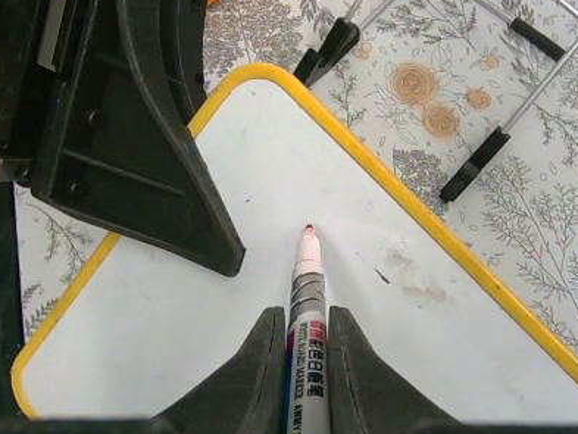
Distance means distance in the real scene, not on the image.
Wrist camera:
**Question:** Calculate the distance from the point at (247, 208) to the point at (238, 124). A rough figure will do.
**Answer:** ~3cm

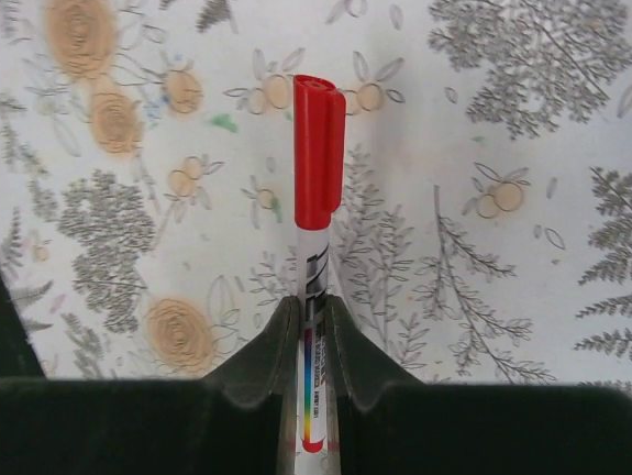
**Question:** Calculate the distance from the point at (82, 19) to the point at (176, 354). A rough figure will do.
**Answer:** ~16cm

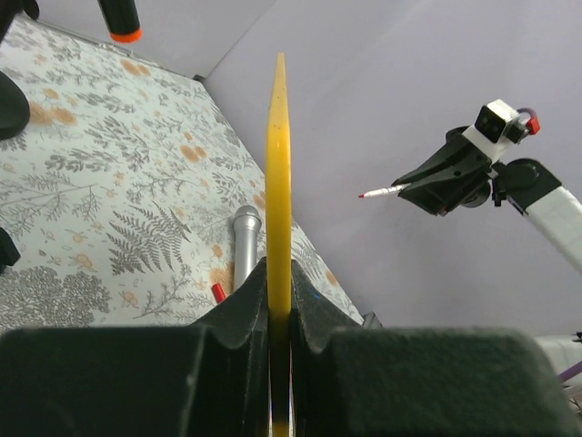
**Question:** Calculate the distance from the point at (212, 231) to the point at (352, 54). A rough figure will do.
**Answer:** ~53cm

